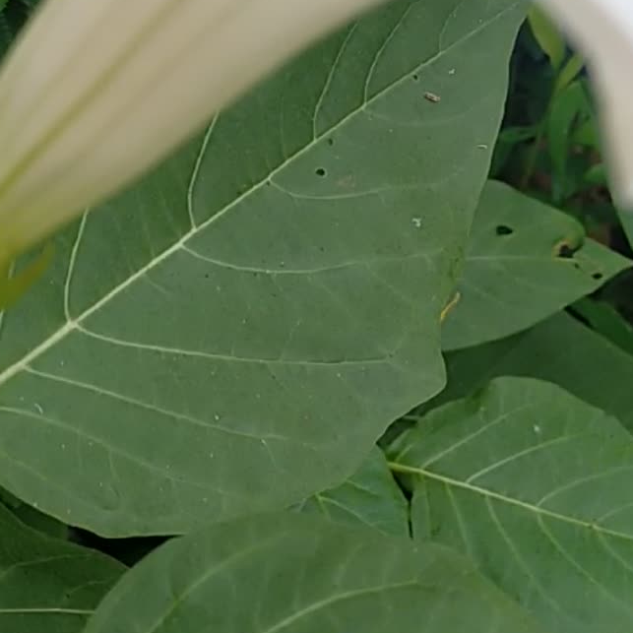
Which has the larger depth value, the small green leaflet at <572, 514> or the overlapping leaf at <247, 287>?
1) the overlapping leaf 2) the small green leaflet
=> 2) the small green leaflet
Ignore everything else; how wide is the overlapping leaf at <247, 287>?
1) 348 mm 2) 81 mm 3) 168 mm
=> 2) 81 mm
How far is the small green leaflet at <572, 514> from the overlapping leaf at <247, 287>?
1) 217 mm 2) 115 mm
=> 2) 115 mm
